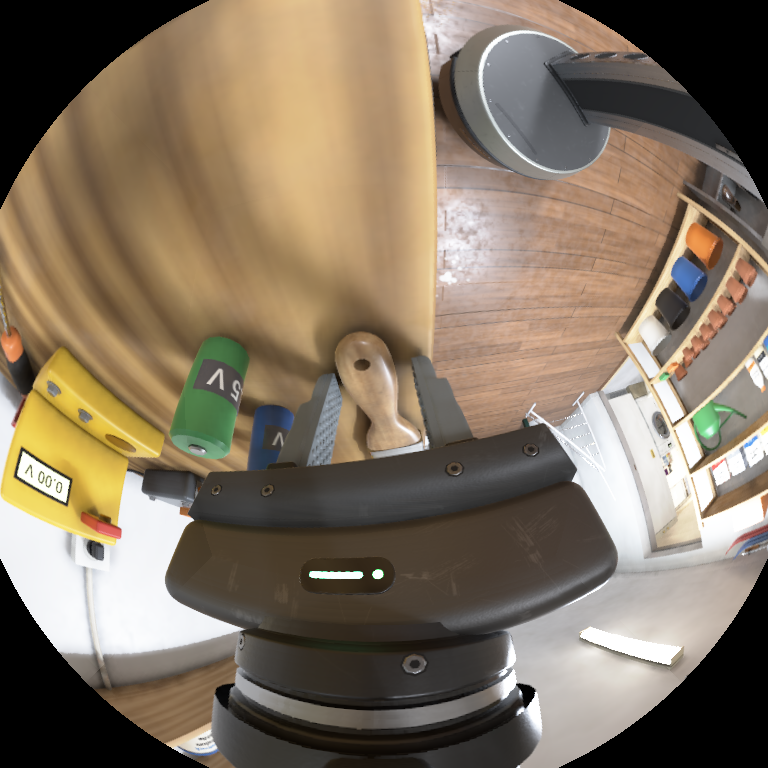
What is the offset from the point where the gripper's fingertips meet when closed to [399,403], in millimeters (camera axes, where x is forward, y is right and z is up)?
(36, 17, -17)

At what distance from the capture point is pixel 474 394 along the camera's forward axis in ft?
6.162

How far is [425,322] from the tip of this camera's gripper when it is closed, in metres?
0.047

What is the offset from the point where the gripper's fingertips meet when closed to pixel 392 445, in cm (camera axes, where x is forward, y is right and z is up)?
(6.2, 1.3, -5.6)

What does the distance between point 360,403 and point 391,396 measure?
0.065 feet

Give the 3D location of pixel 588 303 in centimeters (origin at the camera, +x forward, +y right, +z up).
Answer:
(117.2, 127.9, 50.3)

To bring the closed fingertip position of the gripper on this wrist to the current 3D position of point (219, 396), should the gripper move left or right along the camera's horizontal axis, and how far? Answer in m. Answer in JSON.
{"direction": "left", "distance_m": 0.070}

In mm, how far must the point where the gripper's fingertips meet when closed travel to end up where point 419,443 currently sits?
94

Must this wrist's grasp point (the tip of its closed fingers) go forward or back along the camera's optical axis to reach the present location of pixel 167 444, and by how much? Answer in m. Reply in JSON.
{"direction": "forward", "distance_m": 0.068}

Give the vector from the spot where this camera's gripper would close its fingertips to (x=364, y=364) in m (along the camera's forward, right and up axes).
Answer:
(-0.020, -0.005, 0.007)

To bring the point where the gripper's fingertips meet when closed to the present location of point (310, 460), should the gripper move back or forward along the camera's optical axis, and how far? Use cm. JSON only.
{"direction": "back", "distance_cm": 6.2}

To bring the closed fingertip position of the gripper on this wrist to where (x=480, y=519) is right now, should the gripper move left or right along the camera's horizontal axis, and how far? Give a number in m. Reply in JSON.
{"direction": "right", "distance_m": 0.025}

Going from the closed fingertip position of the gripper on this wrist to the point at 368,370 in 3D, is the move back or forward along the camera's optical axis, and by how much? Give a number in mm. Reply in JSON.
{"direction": "back", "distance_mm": 22}

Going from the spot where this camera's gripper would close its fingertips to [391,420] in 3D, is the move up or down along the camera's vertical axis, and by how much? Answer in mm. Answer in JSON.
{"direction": "down", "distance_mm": 29}

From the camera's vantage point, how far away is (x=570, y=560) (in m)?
0.029

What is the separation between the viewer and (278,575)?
0.128ft

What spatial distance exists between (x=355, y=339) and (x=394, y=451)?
5.34 inches

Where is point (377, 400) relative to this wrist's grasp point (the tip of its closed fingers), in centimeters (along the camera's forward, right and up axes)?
(0.2, 0.1, -1.3)

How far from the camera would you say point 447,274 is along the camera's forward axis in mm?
1024
